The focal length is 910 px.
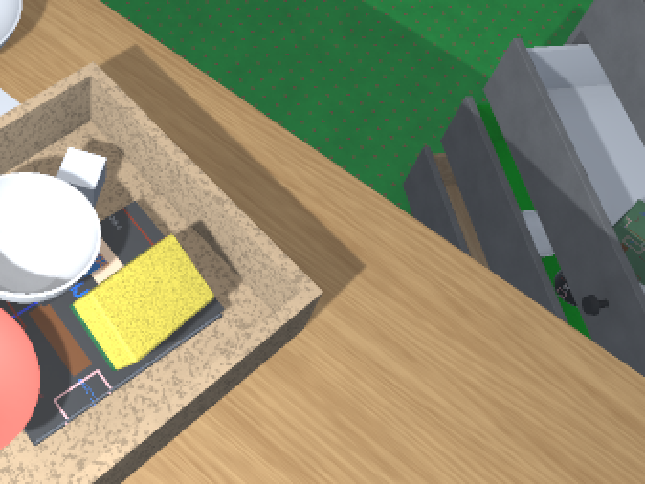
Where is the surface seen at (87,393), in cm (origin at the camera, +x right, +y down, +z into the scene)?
(-18.8, 12.2, 72.4)

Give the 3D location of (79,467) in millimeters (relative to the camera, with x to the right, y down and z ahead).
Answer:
(-190, 177, 709)

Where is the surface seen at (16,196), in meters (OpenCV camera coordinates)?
(-0.266, -0.038, 0.764)

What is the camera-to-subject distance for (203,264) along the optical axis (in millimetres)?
818

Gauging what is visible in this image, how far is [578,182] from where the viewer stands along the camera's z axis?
1.325 meters

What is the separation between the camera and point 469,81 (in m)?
1.951

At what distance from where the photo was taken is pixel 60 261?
76.6cm

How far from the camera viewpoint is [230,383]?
747 millimetres

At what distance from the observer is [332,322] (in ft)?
2.707

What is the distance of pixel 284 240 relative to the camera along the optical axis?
854mm

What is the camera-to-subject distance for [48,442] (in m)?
0.712

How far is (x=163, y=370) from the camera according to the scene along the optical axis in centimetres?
76.3
